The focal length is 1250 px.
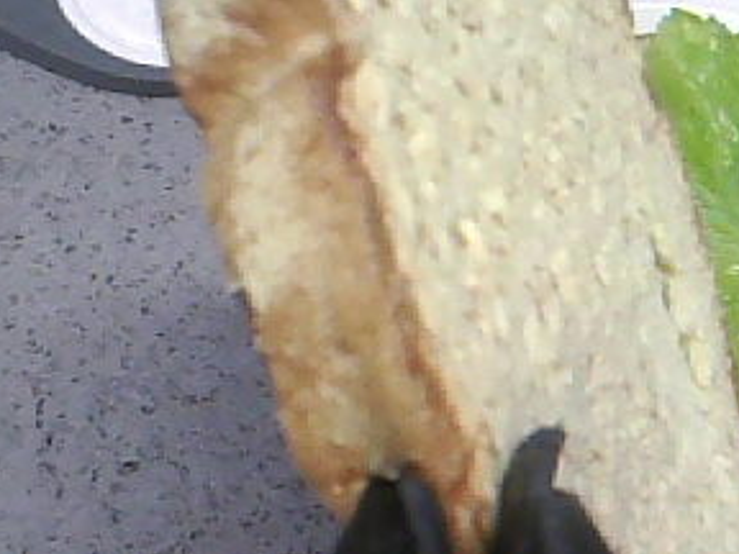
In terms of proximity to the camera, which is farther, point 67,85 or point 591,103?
point 67,85

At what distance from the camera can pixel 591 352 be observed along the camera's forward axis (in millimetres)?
144

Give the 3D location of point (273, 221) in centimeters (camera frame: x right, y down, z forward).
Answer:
(-0.9, -0.5, 12.0)

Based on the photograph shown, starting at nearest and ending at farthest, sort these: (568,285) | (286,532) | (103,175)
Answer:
(568,285)
(286,532)
(103,175)

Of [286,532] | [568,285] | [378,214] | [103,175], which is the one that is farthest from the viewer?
[103,175]

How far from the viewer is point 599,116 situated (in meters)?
0.16

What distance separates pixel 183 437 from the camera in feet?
1.04

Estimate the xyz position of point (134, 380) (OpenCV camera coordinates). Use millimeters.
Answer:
(-58, 26, 323)

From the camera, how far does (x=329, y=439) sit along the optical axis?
4.76 inches

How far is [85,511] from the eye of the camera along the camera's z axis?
0.991 feet

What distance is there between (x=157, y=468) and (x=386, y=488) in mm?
204

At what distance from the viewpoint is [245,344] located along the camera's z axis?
1.102 ft

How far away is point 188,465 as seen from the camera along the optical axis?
0.31 m

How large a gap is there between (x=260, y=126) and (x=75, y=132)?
25.0 cm

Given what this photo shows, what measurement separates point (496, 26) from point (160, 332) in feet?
0.68

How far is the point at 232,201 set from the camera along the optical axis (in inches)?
4.83

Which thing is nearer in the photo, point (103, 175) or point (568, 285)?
point (568, 285)

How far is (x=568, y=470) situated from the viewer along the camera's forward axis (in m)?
0.13

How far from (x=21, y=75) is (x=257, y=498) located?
14.1 centimetres

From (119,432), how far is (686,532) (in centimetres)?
18.8

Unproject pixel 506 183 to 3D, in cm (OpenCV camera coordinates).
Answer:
(1.5, -1.0, 13.6)

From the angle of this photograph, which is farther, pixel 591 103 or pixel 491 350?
pixel 591 103

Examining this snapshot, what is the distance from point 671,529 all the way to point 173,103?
0.25 metres
